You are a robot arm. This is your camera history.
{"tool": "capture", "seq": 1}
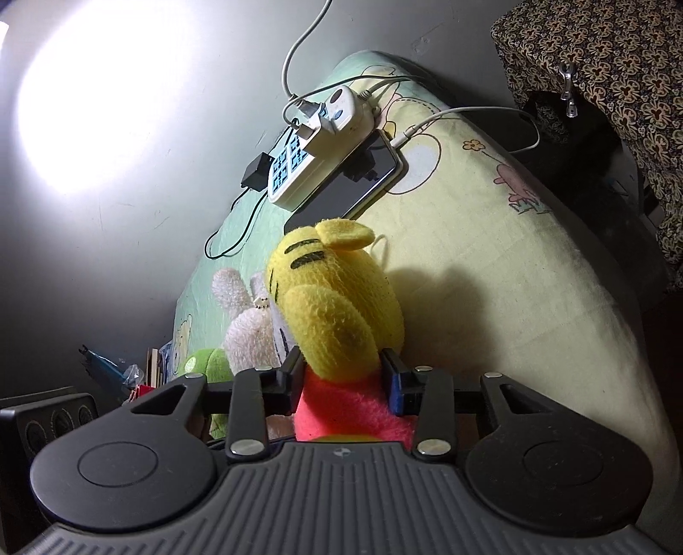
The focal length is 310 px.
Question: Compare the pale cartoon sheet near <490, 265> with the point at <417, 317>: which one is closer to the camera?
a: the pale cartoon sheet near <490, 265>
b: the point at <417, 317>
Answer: a

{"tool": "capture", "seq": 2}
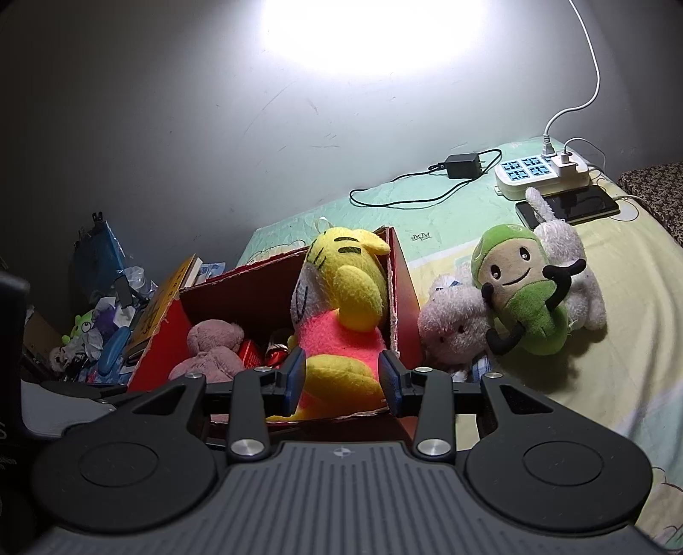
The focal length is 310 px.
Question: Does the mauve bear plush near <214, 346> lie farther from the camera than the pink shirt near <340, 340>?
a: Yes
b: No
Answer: a

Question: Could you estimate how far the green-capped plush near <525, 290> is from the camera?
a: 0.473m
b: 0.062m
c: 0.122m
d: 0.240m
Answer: d

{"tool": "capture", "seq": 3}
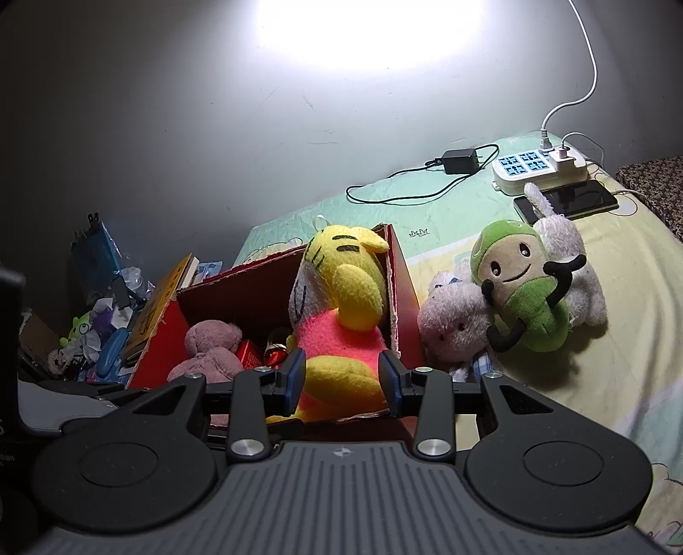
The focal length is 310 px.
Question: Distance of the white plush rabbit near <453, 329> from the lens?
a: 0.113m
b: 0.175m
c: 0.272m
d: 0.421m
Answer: c

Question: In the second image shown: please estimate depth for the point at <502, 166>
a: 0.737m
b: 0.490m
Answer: b

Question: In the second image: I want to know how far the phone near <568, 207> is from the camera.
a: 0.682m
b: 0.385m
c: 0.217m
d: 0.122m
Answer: b

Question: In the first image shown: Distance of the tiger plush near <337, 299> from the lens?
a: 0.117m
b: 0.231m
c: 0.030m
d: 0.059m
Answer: a

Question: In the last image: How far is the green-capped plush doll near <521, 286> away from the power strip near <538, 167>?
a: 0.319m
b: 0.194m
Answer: a

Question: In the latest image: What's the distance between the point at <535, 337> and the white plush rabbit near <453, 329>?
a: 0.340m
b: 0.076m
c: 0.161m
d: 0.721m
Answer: b

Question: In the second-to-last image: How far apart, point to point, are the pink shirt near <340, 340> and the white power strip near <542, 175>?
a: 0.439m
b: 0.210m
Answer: a

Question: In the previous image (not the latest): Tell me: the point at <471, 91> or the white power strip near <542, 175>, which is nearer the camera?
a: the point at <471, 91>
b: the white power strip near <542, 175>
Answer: b

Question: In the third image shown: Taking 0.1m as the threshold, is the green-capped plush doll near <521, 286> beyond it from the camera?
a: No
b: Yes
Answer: b

